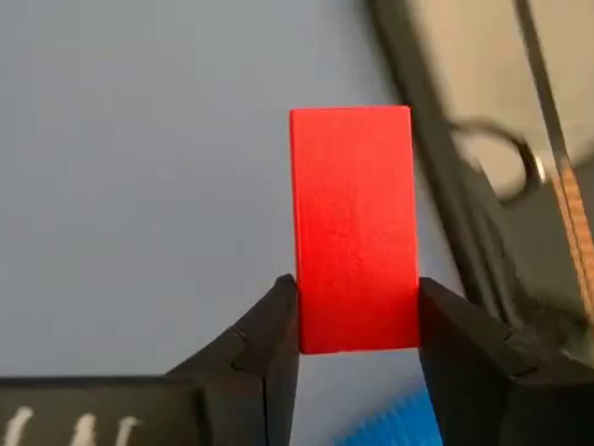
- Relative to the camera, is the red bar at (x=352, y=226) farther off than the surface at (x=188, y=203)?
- no
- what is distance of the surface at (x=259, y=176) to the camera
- around 21 cm
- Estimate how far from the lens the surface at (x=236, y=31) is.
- around 19 cm
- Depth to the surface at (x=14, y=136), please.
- around 17 cm
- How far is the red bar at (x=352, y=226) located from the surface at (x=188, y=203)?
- around 12 cm
